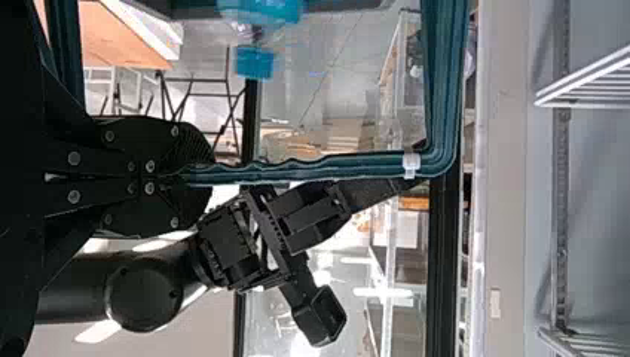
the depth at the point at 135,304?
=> 31.0 centimetres
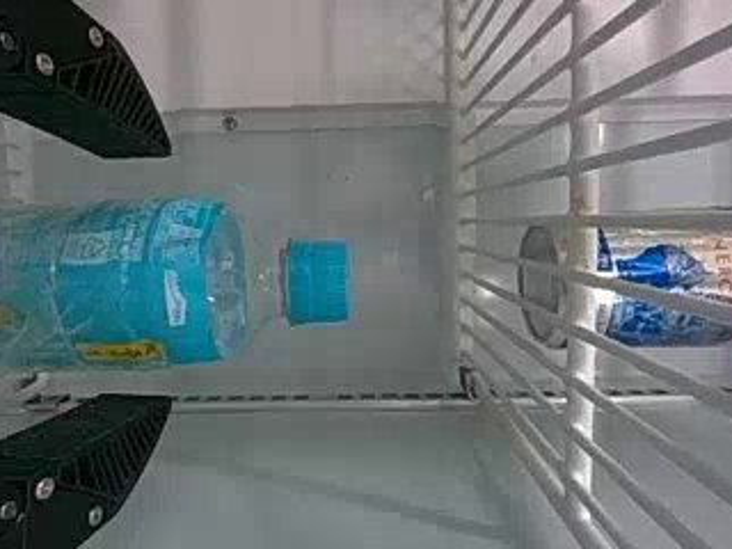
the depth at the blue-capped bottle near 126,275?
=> 14.8 centimetres
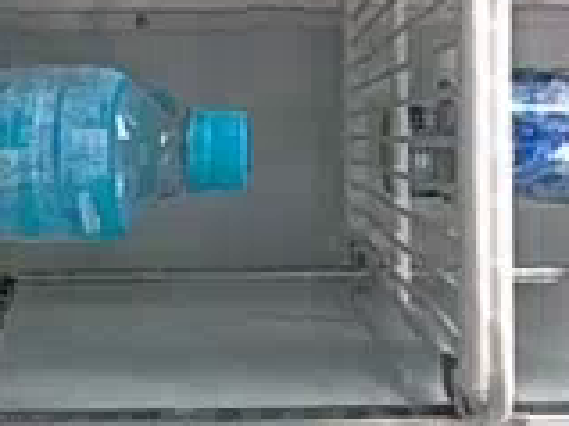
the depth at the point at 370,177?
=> 54.0 centimetres
